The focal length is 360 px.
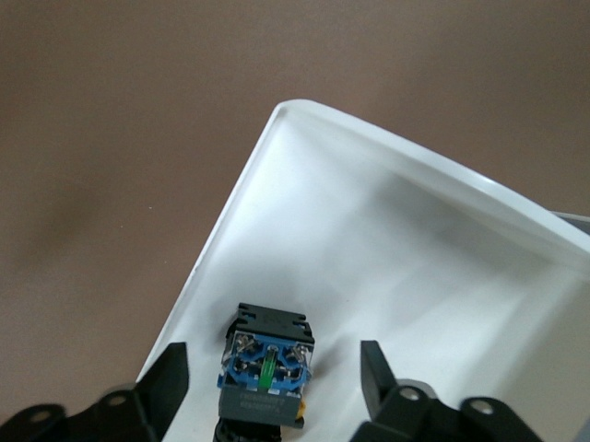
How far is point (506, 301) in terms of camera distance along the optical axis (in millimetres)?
172

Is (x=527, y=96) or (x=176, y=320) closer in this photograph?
(x=176, y=320)

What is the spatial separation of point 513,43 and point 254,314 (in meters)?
0.385

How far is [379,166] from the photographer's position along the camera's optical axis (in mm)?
153

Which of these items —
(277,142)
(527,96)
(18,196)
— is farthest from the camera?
(527,96)

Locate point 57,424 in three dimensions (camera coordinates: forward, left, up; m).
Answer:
(0.100, 0.068, -0.057)

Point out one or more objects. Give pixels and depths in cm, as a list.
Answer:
- button (265, 364): 15.5 cm

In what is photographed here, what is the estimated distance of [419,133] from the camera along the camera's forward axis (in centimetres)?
37.0

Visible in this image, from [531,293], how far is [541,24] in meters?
0.335

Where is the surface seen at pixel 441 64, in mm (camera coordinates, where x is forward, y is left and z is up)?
(359, -146, 160)

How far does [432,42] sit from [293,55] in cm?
14.1

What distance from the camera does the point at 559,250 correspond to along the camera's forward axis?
15.2 cm

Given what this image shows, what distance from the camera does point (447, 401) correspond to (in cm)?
17.7

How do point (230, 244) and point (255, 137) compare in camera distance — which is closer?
point (230, 244)

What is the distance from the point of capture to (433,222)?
16.6 cm

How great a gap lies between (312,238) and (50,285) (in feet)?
1.073

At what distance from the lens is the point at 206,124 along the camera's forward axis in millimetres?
348

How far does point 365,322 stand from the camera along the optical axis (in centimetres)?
18.3
